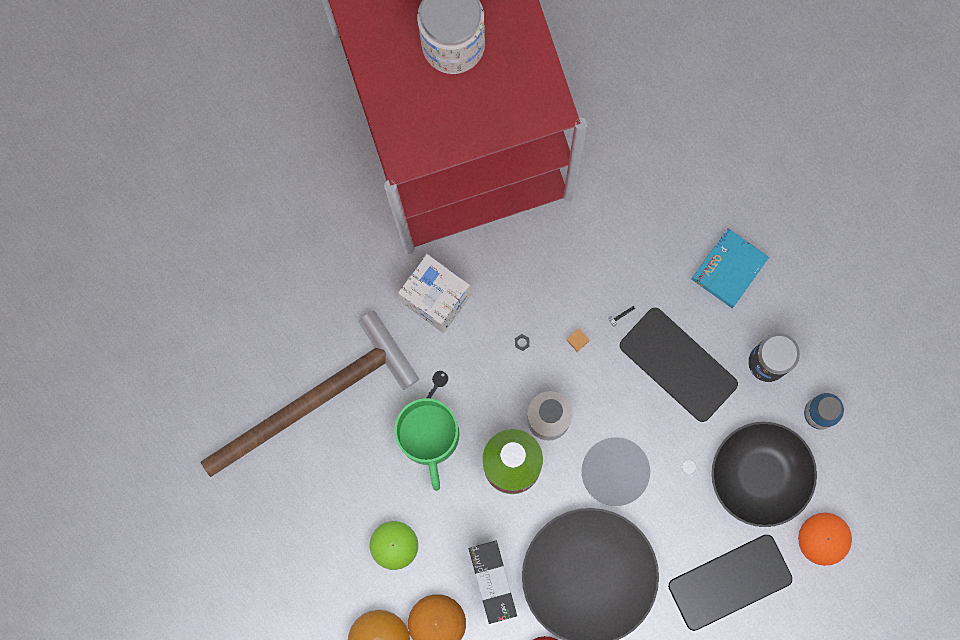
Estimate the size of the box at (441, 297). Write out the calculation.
Actual size ≈ 8.0 cm
Opposite edges: (411, 276), (459, 311)
Size in the image = √((459 - 411)² + (311 - 276)²) = 59 px
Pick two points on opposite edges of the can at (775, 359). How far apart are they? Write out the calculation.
Actual size ≈ 5.2 cm
Opposite edges: (759, 343), (788, 372)
Size in the image = √((788 - 759)² + (372 - 343)²) = 41 px
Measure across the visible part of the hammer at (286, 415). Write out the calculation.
Actual size ≈ 30.2 cm
Opposite edges: (205, 470), (396, 344)
Size in the image = √((396 - 205)² + (470 - 344)²) = 229 px
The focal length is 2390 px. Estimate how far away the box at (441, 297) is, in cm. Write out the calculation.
Depth = focal length · actual size / size in the image = 2390 · 8.0 / 59 = 324.1 cm
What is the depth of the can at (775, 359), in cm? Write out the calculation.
Depth = focal length · actual size / size in the image = 2390 · 5.2 / 41 = 303.1 cm
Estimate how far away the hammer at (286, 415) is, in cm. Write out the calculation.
Depth = focal length · actual size / size in the image = 2390 · 30.2 / 229 = 315.2 cm
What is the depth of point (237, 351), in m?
3.197
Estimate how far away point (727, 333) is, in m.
3.193
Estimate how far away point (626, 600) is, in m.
3.147
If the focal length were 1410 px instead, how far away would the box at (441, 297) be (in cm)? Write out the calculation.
Depth = focal length · actual size / size in the image = 1410 · 8.0 / 59 = 191.2 cm
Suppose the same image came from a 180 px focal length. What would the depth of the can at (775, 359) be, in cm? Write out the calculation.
Depth = focal length · actual size / size in the image = 180 · 5.2 / 41 = 22.8 cm
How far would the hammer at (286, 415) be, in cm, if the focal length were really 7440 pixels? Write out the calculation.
Depth = focal length · actual size / size in the image = 7440 · 30.2 / 229 = 981.2 cm
